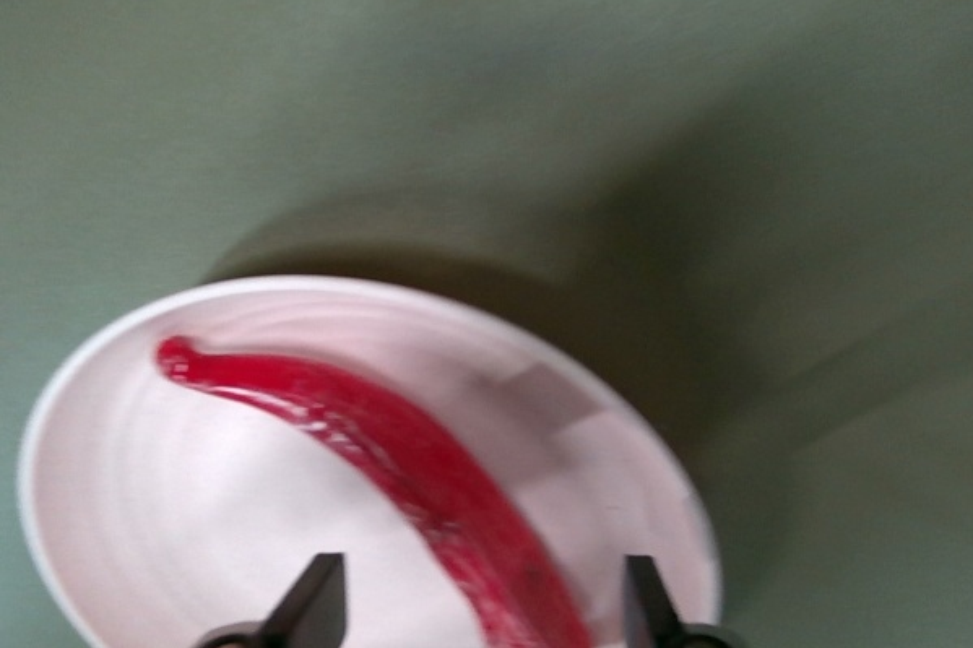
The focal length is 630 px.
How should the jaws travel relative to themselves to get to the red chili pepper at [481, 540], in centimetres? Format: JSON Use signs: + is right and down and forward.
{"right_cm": 0.0, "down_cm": -1.4, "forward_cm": -0.6}

